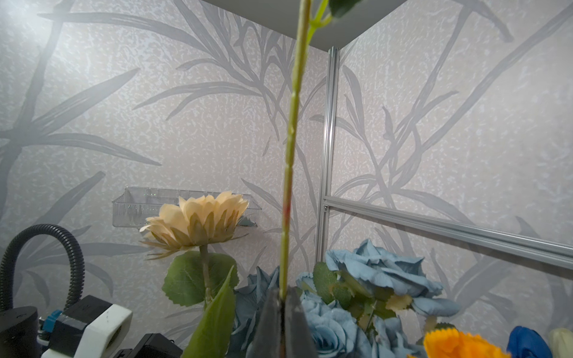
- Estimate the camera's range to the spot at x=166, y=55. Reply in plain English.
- Maybe 22.1 inches.
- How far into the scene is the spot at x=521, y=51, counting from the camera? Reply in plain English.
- Roughly 15.0 inches.
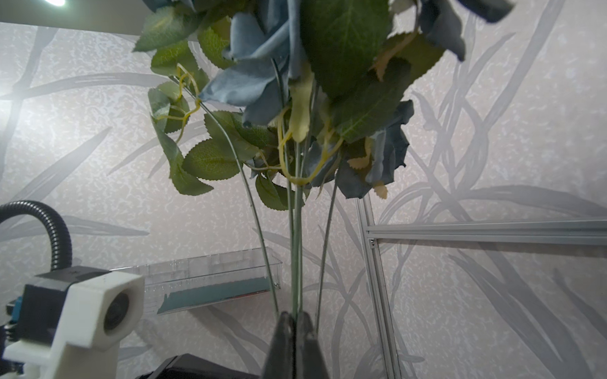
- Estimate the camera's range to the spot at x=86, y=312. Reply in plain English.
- Maybe 4.3 inches.
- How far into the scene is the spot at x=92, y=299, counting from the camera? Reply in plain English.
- Roughly 4.3 inches.
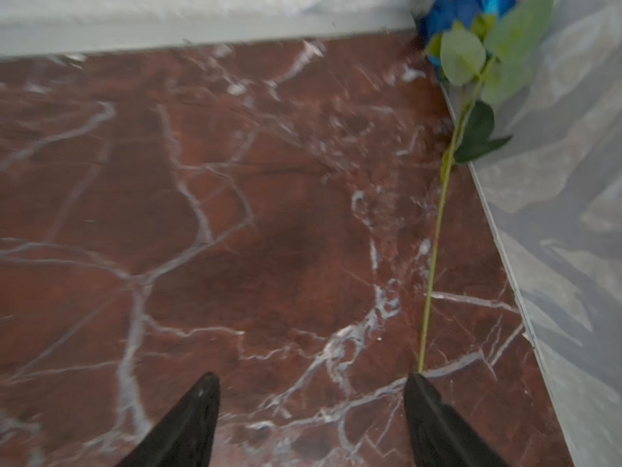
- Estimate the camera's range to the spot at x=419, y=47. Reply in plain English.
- Maybe 9.7 inches.
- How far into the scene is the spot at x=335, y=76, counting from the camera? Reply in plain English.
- Roughly 8.6 inches.
